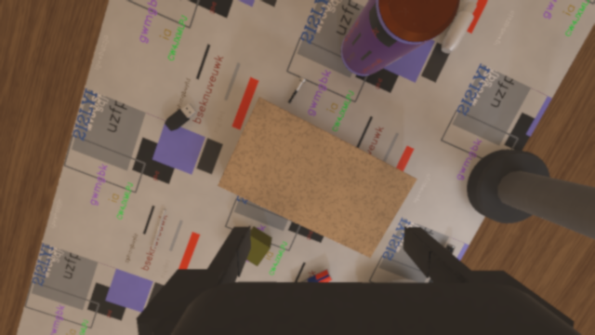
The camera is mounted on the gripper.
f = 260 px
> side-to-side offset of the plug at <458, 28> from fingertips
15 centimetres right
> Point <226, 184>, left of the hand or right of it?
left
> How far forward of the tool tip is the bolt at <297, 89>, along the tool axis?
15 centimetres
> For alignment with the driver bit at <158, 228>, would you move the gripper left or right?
left
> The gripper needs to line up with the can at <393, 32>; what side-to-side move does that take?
4 centimetres right
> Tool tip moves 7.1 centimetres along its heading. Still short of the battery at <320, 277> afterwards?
yes
